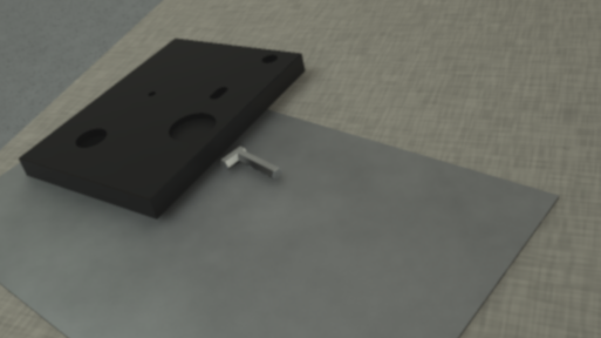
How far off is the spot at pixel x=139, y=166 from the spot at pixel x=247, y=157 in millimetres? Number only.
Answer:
67
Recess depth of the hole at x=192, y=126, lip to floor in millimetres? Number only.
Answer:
4
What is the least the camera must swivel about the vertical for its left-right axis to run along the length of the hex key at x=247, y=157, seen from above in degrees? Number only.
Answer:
44
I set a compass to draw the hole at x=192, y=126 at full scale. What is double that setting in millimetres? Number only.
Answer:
32
